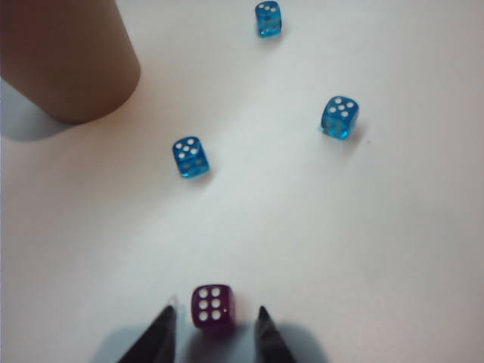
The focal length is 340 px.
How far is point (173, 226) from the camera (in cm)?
13.2
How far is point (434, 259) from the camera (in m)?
0.11
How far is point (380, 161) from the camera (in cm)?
13.3
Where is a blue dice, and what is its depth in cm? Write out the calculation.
Position in the image: (189, 154)
Edges: (182, 138), (196, 175)
Span in pixels = sqrt((196 - 182)^2 + (175 - 138)^2) = 40 px
True span ≈ 1.6 cm
Depth = focal length * true span / span in pixels = 340 * 1.6 / 40 = 13.6 cm
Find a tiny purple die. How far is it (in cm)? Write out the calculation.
Position in the image: (212, 300)
Edges: (213, 284), (213, 330)
Span in pixels = 330 - 284 = 46 px
True span ≈ 1.4 cm
Depth = focal length * true span / span in pixels = 340 * 1.4 / 46 = 10.3 cm
